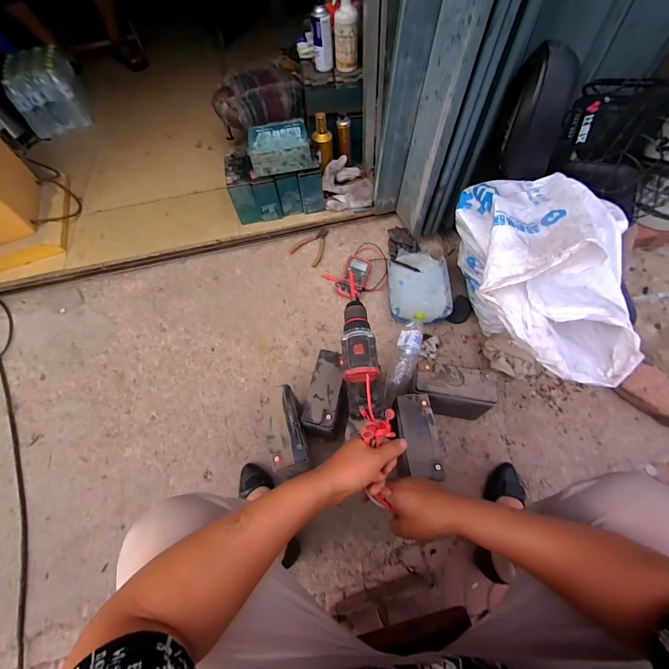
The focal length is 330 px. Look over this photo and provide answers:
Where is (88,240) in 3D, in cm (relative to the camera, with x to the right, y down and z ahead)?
(-87.5, -33.5, 115.7)

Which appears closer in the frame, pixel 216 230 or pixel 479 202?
pixel 479 202

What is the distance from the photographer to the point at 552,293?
66.6cm

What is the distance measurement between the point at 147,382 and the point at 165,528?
69.7 cm

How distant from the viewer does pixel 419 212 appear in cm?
97.3

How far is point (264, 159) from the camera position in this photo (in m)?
0.976

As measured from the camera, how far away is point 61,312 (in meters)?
1.031

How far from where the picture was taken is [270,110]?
1.150 m

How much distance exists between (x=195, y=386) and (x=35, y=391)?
1.551ft

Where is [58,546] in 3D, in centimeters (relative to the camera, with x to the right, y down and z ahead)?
(-65.9, 50.7, 77.8)

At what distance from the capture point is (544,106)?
70.7 centimetres

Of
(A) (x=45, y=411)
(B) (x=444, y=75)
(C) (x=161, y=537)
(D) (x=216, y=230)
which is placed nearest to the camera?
(C) (x=161, y=537)

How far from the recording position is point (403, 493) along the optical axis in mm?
445

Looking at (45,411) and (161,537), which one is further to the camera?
(45,411)

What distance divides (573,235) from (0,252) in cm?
164.7

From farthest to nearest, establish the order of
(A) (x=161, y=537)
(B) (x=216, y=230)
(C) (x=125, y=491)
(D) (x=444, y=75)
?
(B) (x=216, y=230)
(C) (x=125, y=491)
(D) (x=444, y=75)
(A) (x=161, y=537)

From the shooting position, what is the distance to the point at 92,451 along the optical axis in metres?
0.875

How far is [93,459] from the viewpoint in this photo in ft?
2.838

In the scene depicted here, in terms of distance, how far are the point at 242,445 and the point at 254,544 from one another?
1.895 ft

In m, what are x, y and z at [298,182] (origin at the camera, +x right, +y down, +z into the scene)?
(-0.119, -0.498, 1.065)

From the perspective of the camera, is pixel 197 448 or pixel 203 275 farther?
pixel 203 275

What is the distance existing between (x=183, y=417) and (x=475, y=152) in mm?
1068

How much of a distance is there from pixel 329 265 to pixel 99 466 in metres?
0.860
